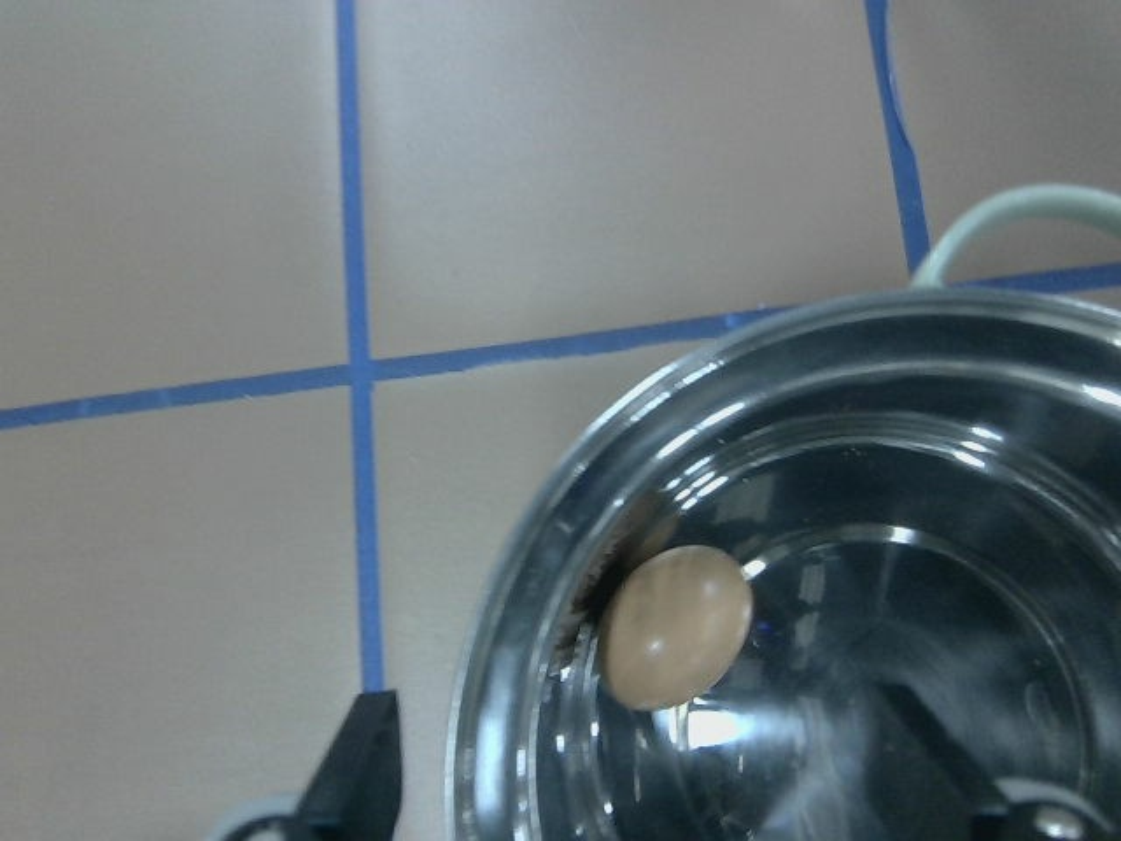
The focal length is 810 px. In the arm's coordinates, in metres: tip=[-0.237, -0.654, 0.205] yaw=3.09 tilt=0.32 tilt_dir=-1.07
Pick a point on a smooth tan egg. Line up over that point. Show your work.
Smooth tan egg: pixel (675, 626)
Where the gripper would land: (661, 653)
Gap right in the image ≈ 0.005 m
Gap up in the image ≈ 0.008 m
Image right, in the arm's axes = (cos(yaw), sin(yaw)) = (cos(3.09), sin(3.09)) = (-0.999, 0.052)
Image up, in the arm's axes = (-sin(yaw), cos(yaw)) = (-0.052, -0.999)
Move = gap right × image right + gap up × image up = 0.005 × (-0.999, 0.052) + 0.008 × (-0.052, -0.999) = (-0.005, -0.008) m
New position = tip + move = (-0.237, -0.654) + (-0.005, -0.008) = (-0.242, -0.662) m
Distance to move = √((-0.005)² + (-0.008)²) = 0.009 m
Lined up to begin with (within 0.02 m)? 0.009 < 0.02, so yes
